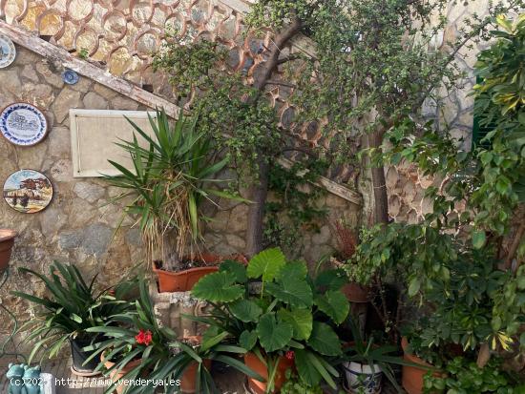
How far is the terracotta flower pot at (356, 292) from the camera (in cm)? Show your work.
Edges: (341, 291), (367, 291)
Real size ≈ 21.2 cm
Size in the image = 367 − 341 = 26 px
Focal length ≈ 440 px
Depth = focal length × real size ÷ size in the image = 440 × 21.2 ÷ 26 = 358.8 cm
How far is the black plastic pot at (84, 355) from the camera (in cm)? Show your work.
Edges: (83, 339), (83, 375)
Real size ≈ 26.7 cm
Size in the image = 375 − 339 = 36 px
Depth = focal length × real size ÷ size in the image = 440 × 26.7 ÷ 36 = 326.3 cm
